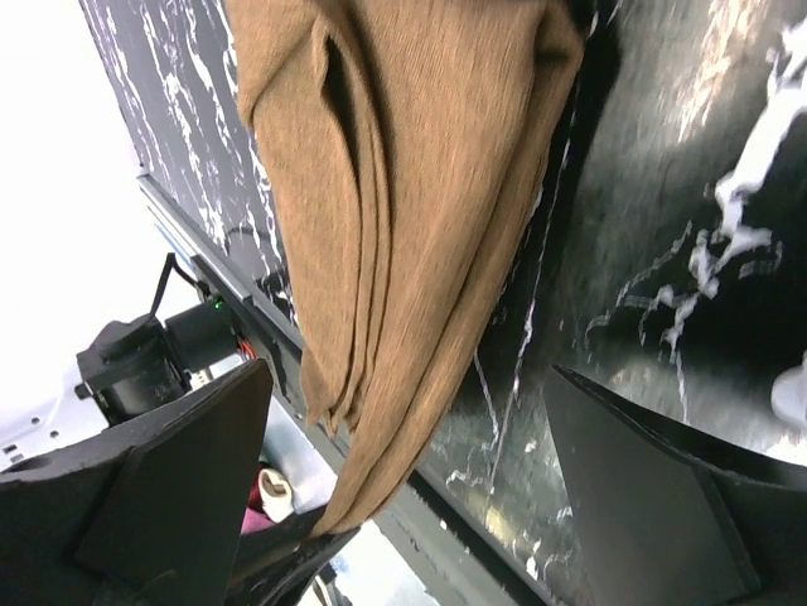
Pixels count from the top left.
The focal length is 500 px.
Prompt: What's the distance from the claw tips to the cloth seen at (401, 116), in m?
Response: ~0.08 m

